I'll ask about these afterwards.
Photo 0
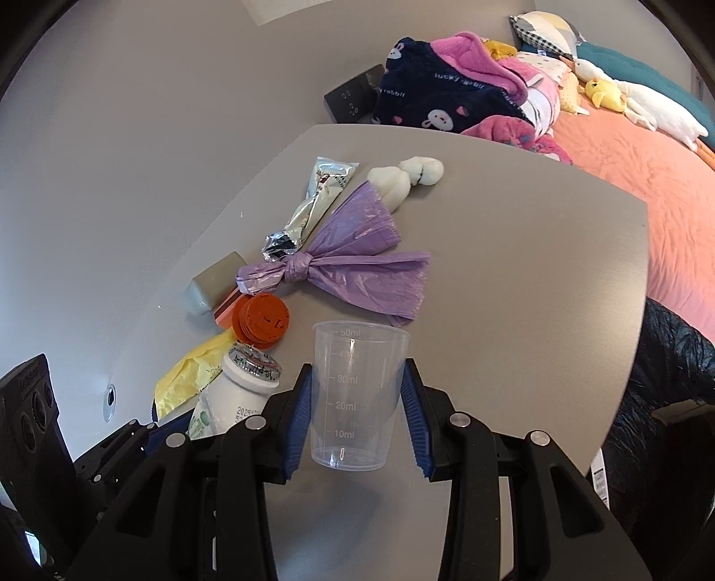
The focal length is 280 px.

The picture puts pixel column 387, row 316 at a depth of 18.9 cm.
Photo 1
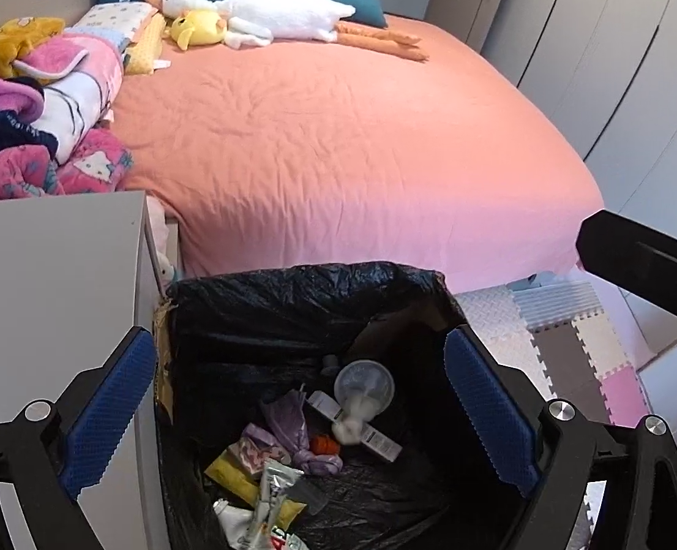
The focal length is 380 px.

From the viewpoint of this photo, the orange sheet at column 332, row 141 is 89.7 cm away.
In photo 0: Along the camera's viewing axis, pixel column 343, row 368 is 9.6 cm out.
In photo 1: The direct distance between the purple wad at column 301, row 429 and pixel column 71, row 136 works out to 61.0 cm.
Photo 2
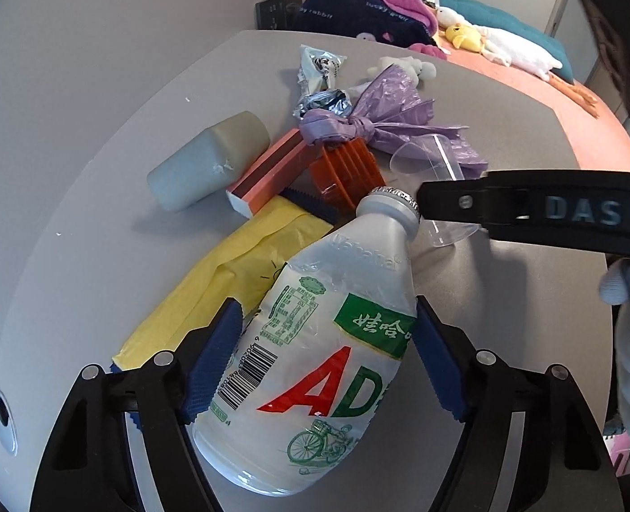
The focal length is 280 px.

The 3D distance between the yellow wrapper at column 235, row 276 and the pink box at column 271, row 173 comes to 6.5 cm.
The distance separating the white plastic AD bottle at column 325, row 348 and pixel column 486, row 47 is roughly 158.1 cm.
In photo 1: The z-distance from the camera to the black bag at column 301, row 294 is 41.3 cm.
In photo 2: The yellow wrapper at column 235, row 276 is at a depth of 11.9 cm.
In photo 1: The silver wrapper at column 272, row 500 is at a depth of 38.5 cm.
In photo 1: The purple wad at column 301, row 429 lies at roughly 46.9 cm from the camera.
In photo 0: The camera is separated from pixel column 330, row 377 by 9.9 cm.
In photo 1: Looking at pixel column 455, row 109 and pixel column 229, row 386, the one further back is pixel column 455, row 109.
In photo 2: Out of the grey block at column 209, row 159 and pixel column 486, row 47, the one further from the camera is pixel column 486, row 47.
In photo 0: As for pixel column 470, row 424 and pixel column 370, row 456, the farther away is pixel column 370, row 456.
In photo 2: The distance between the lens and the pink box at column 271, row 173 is 15.0 cm.
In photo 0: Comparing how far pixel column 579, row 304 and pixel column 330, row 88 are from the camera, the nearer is pixel column 579, row 304.
